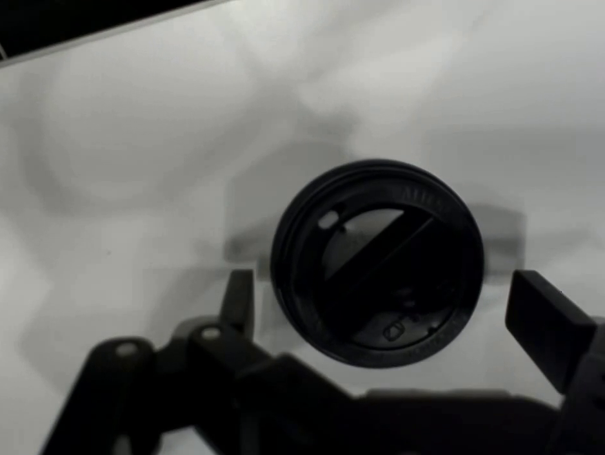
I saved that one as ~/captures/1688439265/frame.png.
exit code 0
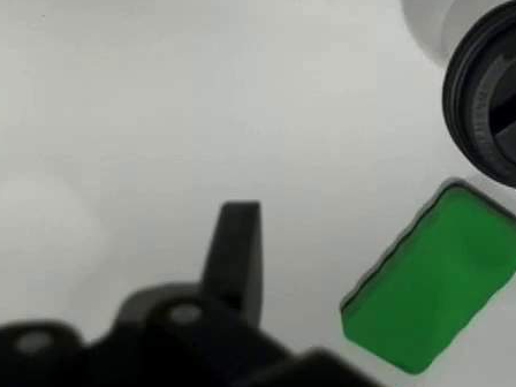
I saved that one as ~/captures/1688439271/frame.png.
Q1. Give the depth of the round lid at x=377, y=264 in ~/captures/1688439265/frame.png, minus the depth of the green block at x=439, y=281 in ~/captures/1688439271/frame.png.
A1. -28.0 cm

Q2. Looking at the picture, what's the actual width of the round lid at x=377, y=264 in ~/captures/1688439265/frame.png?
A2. roughly 7.4 cm

